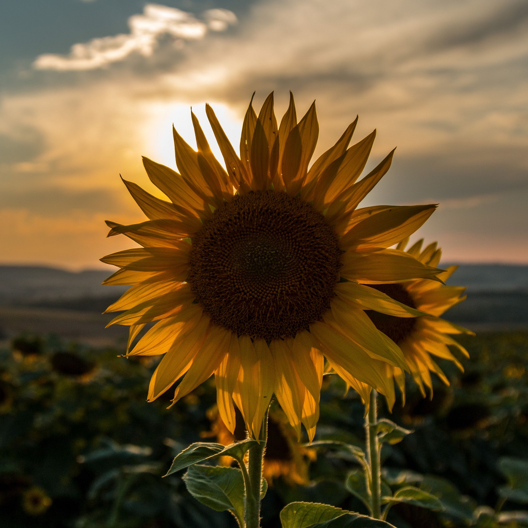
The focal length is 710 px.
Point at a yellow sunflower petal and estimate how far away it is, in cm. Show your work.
Pixel: (384, 266)
Edges: (342, 264), (441, 269)
Span in the image = √((441 − 342)² + (269 − 264)²) = 99 px
Physical span ≈ 7.6 cm
Depth = focal length × physical span / span in the image = 710 × 7.6 / 99 = 54.5 cm
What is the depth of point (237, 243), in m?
0.591
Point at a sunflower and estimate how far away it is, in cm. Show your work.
Pixel: (264, 267)
Edges: (219, 412), (314, 106)
Span in the image = √((314 − 219)² + (412 − 106)²) = 320 px
Physical span ≈ 26.0 cm
Depth = focal length × physical span / span in the image = 710 × 26.0 / 320 = 57.7 cm
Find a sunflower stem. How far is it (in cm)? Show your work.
Pixel: (373, 456)
Edges: (371, 390), (376, 518)
Span in the image = √((376 − 371)² + (518 − 390)²) = 128 px
Physical span ≈ 11.1 cm
Depth = focal length × physical span / span in the image = 710 × 11.1 / 128 = 61.6 cm
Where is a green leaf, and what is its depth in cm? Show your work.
Pixel: (209, 453)
Edges: (172, 463), (258, 443)
Span in the image = √((258 − 172)² + (463 − 443)²) = 88 px
Physical span ≈ 6.5 cm
Depth = focal length × physical span / span in the image = 710 × 6.5 / 88 = 52.4 cm
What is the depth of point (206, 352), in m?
0.575
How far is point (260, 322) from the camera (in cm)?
57.6
